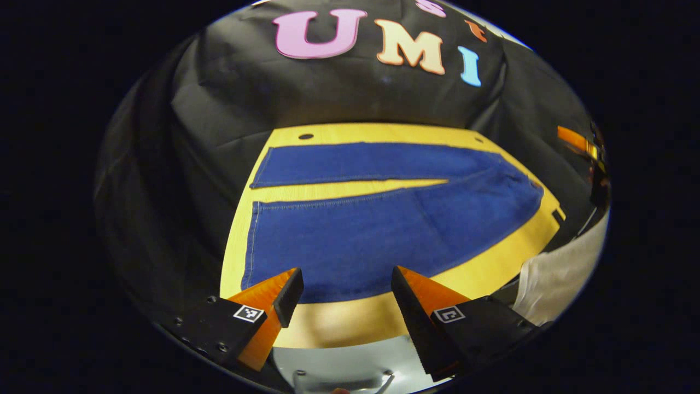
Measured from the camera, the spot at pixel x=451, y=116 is 678 mm away.
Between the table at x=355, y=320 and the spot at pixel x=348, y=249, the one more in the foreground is the table at x=355, y=320.
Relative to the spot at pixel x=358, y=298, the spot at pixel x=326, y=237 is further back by 65 mm.
